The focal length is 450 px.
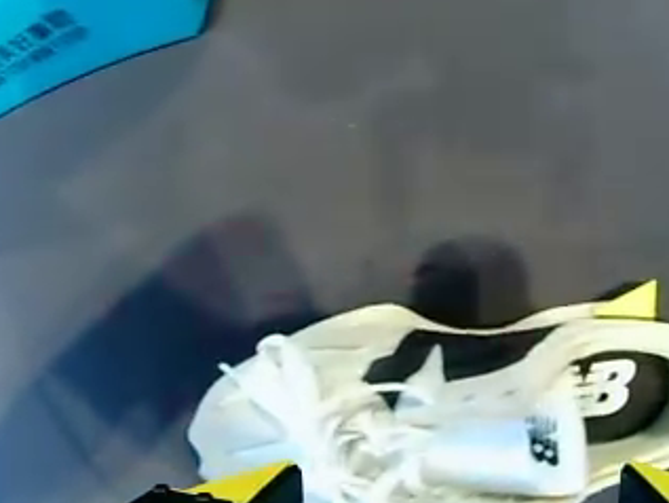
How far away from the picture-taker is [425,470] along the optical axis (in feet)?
0.533

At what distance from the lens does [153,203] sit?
0.304m

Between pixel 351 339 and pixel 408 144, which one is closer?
pixel 351 339

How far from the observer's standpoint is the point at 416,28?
10.93 inches

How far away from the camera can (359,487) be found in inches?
6.85

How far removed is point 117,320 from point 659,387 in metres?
0.358

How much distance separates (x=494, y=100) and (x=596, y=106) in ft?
0.228

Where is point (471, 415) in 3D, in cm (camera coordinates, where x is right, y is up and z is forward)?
(5.1, -6.3, 15.7)

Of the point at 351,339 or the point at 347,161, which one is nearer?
the point at 351,339

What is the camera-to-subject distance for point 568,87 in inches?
9.96

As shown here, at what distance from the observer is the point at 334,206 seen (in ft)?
0.904

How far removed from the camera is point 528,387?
0.499 ft

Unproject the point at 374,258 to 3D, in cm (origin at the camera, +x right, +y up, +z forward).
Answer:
(2.4, -0.4, 26.7)

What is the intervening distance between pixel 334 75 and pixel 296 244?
0.375ft

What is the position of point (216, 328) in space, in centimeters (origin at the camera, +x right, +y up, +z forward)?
(-7.9, -4.8, 28.5)

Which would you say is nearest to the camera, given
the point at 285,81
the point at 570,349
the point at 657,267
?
the point at 570,349

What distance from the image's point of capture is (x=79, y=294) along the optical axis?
313 mm

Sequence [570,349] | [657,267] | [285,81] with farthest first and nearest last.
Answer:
[285,81], [657,267], [570,349]

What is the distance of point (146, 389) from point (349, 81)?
0.824ft

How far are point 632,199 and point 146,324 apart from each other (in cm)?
33.9

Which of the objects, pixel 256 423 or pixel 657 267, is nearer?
pixel 256 423

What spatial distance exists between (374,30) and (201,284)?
20.4cm

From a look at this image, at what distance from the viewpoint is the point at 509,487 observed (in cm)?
14.5
